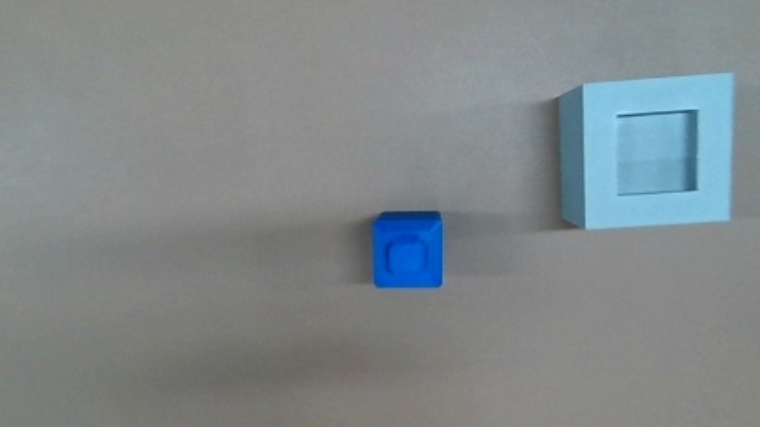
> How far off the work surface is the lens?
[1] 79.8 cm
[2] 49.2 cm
[2] 49.2 cm
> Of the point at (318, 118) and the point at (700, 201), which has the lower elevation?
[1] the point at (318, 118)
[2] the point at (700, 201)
[1] the point at (318, 118)
